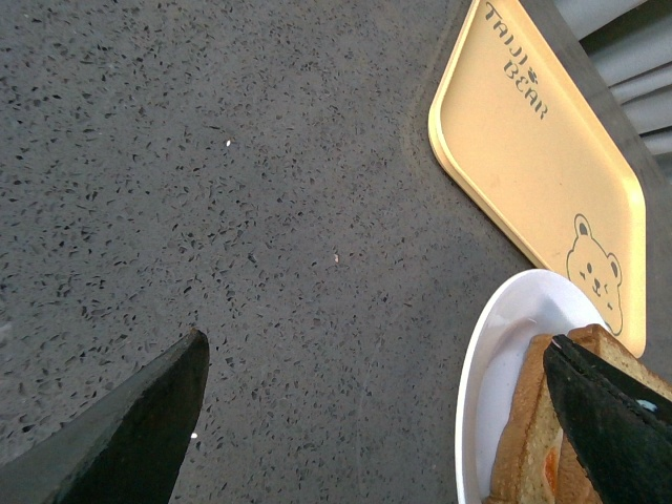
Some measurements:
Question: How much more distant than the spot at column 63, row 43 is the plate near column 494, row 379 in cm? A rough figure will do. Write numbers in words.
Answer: ten centimetres

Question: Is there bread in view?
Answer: Yes, there is bread at the lower right.

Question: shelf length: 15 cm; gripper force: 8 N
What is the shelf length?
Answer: 15 cm

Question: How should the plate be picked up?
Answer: Grip it by the rim and keep it level so the food on it doesn't slide off.

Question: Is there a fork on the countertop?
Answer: No, none is visible.

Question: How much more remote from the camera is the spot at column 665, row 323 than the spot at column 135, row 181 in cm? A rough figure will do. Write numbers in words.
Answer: thirty-one centimetres

